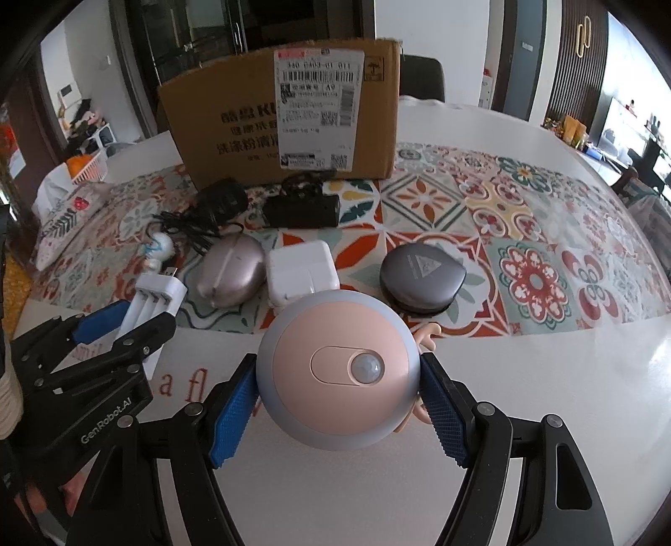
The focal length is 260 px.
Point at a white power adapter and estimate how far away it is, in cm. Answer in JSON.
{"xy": [302, 266], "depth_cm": 16.3}
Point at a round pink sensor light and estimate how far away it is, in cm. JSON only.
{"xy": [337, 369], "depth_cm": 9.2}
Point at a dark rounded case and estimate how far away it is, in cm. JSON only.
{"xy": [422, 275], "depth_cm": 15.7}
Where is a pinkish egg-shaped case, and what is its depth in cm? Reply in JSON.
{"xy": [231, 273], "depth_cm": 16.8}
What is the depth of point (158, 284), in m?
0.156
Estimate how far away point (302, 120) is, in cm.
19.9
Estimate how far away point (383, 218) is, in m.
0.228
